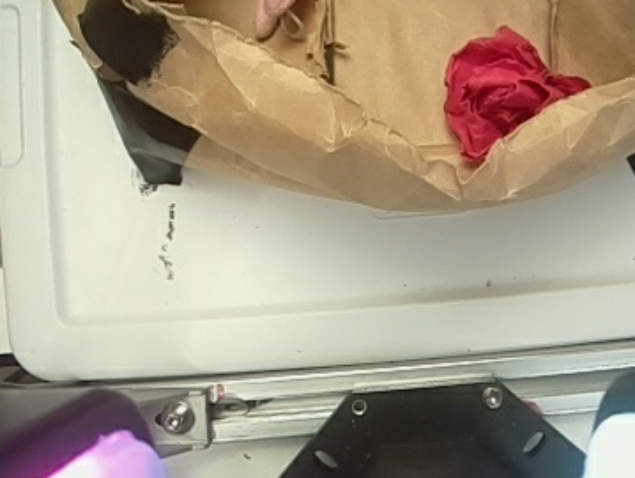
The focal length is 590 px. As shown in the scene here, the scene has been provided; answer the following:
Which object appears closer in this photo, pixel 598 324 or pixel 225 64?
pixel 225 64

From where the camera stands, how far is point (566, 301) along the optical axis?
0.880 ft

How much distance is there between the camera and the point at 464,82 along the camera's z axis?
0.240 m

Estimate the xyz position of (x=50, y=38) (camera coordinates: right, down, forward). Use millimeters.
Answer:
(-138, -103, 299)

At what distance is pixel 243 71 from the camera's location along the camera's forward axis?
0.525 ft

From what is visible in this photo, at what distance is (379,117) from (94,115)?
0.142 m

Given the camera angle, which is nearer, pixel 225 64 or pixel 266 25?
pixel 225 64

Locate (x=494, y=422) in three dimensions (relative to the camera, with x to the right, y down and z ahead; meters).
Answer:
(0.078, 0.081, 0.255)

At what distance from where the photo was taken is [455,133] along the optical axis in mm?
266

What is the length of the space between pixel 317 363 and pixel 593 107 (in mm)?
173

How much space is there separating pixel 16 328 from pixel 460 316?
8.61 inches

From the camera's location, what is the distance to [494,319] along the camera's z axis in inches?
10.68

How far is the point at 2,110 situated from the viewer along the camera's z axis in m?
0.302

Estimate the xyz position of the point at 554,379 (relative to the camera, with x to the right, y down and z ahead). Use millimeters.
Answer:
(111, 67, 269)

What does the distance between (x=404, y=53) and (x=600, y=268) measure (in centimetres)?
13.8

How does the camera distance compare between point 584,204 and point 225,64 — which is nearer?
point 225,64

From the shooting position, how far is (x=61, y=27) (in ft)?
0.978

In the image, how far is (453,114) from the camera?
0.821ft

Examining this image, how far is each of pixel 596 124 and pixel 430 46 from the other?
0.421ft

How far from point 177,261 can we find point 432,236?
0.123 metres

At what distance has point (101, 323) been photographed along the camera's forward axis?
0.953 ft
